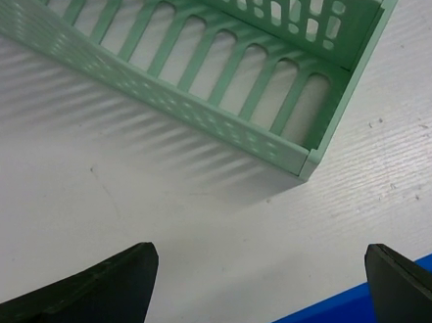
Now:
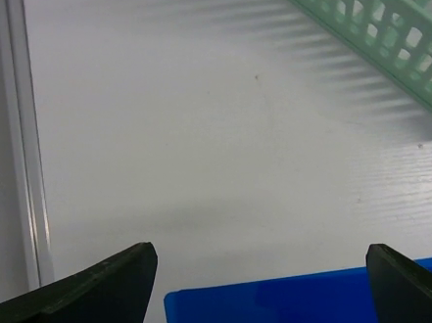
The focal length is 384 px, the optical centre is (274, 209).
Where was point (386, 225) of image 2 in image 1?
[256, 287]
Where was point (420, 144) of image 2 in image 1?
[268, 199]
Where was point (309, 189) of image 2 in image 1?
[171, 270]
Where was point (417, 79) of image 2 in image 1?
[241, 143]
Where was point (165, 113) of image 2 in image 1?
[3, 227]
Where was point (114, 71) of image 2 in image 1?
out of view
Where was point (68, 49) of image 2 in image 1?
out of view
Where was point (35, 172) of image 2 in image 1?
out of view
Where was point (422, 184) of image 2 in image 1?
[280, 238]
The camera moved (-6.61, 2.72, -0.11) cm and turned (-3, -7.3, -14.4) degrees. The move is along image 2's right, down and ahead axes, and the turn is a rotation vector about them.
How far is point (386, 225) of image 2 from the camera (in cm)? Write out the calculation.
In image 1: (256, 287)
Lens distortion: small
Without the rotation = (256, 287) rotated by (3, 7.3, 14.4) degrees = (288, 266)
Disparity in x = 288 - 386 = -98 px
Pixels from centre = 288 - 274 = 14 px
Depth = (focal length * move right - pixels from centre * move ahead) / disparity = (384 * (-6.61) - 14 * (-0.11)) / (-98) = (-2538.24 - (-1.54)) / (-98) = -2536.7 / (-98) = 25.9 cm
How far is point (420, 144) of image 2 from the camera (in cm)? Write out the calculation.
In image 1: (268, 199)
Lens distortion: small
Without the rotation = (268, 199) rotated by (3, 7.3, 14.4) degrees = (322, 184)
Disparity in x = 322 - 420 = -98 px
Pixels from centre = 322 - 274 = 48 px
Depth = (focal length * move right - pixels from centre * move ahead) / disparity = (384 * (-6.61) - 48 * (-0.11)) / (-98) = (-2538.24 - (-5.28)) / (-98) = -2532.96 / (-98) = 25.8 cm
